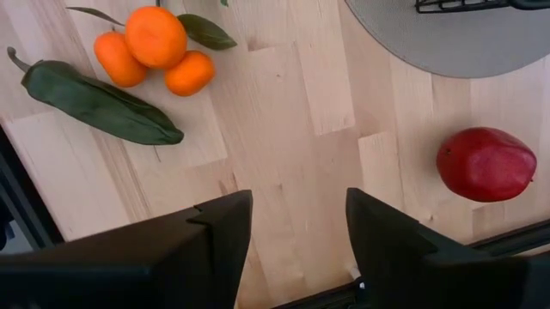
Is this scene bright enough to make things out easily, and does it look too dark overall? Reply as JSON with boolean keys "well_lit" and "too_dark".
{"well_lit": true, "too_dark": false}
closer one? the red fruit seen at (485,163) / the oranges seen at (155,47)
the oranges
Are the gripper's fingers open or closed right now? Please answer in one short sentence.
The gripper is open.
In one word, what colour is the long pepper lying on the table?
Green
